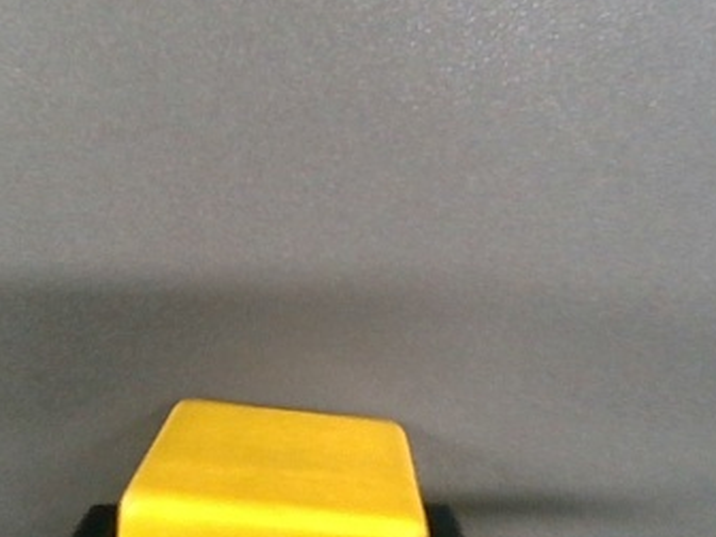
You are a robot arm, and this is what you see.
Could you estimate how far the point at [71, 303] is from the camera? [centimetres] 17.4 centimetres
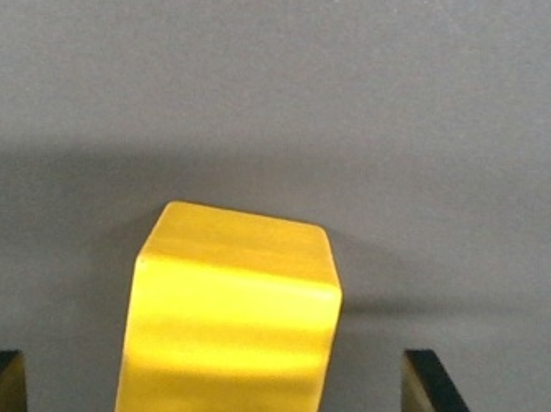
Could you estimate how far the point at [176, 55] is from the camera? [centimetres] 18.7 centimetres
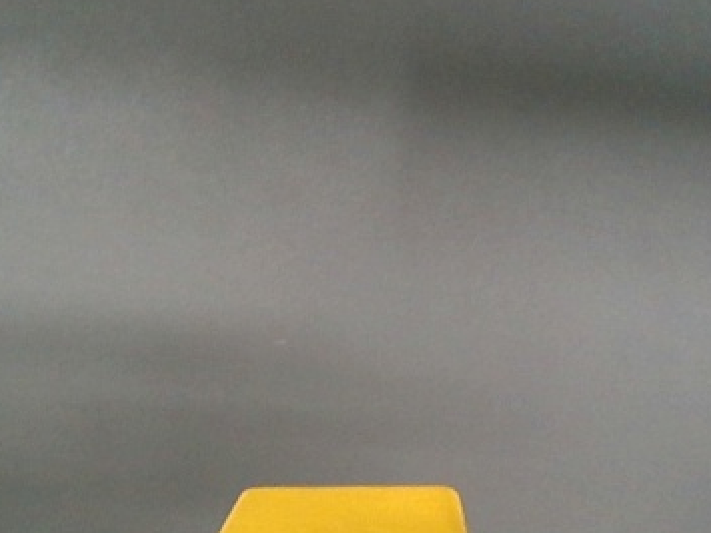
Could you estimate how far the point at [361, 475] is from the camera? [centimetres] 44.2 centimetres
